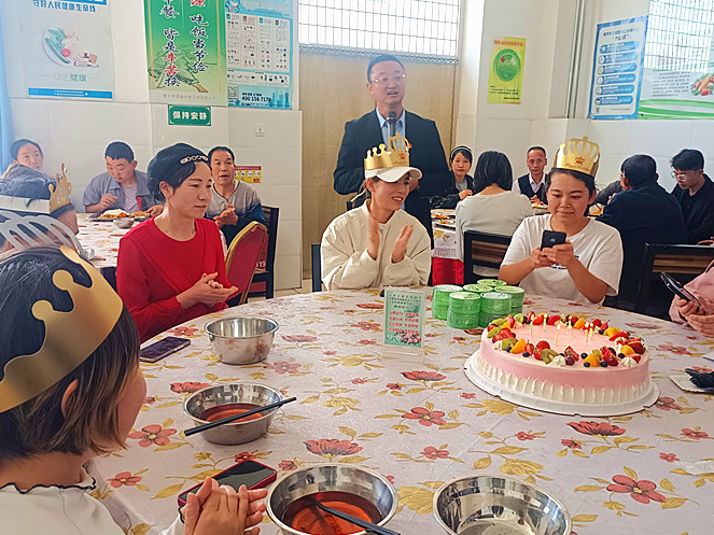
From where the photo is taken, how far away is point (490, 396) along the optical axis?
145 cm

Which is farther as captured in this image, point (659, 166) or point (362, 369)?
point (659, 166)

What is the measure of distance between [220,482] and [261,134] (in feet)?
15.1

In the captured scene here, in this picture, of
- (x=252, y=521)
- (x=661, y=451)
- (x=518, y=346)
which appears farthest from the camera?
(x=518, y=346)

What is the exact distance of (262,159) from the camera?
17.6 ft

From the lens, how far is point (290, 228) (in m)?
5.63

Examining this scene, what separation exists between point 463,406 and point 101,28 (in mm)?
4687

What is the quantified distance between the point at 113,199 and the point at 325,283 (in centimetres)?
271

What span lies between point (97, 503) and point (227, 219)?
3.53 m

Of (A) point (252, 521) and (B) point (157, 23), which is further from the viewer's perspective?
(B) point (157, 23)

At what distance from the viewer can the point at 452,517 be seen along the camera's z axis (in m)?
0.95

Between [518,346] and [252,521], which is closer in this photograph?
[252,521]

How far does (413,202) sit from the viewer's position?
3.54 meters

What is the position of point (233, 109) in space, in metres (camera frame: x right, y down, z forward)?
(-1.08, -1.39, 5.19)

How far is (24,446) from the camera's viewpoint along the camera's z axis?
31.1 inches

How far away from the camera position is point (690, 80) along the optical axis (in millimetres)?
5331

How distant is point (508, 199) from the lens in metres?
3.72

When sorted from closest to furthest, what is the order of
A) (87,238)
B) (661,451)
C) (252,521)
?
(252,521) → (661,451) → (87,238)

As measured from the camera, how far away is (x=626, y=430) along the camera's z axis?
130 cm

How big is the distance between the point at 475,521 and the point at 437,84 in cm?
616

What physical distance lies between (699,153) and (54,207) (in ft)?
15.1

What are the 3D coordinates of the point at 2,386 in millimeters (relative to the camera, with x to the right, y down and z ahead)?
(-441, 149, 744)

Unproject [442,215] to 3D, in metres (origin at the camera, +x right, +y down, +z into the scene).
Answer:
(0.69, -0.42, 4.78)
